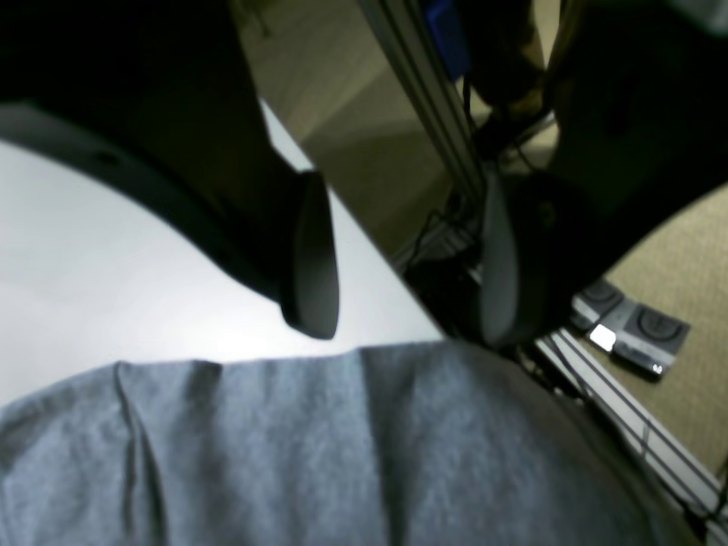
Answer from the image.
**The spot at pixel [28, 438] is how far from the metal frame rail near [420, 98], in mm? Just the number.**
689

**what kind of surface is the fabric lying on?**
It's lying on a smooth white tabletop.

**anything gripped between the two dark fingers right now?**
no, the gap between them is empty

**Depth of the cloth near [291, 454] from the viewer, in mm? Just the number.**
143

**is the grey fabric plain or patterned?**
plain, with some creases

